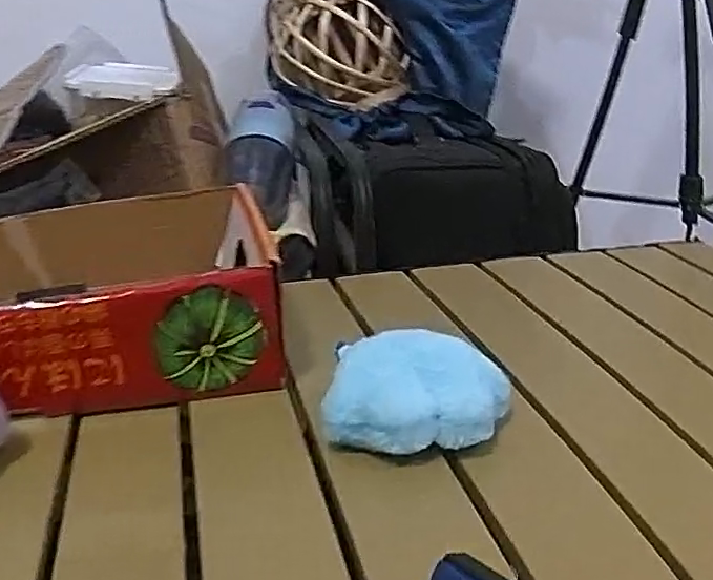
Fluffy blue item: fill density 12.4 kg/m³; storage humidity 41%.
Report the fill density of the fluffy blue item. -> 12.4 kg/m³
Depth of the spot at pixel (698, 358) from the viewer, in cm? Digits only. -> 44.2
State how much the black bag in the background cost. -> Can't tell from the photo
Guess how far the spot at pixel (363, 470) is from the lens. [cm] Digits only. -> 34.4
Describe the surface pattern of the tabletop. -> Parallel tan slats with dark gaps
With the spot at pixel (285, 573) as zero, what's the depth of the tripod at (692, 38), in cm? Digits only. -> 69.9
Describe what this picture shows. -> A fluffy light blue object sits on a slatted tan table beside an open red cardboard box, with a black bag, a woven ball-like item, another cardboard box and tripod legs behind.
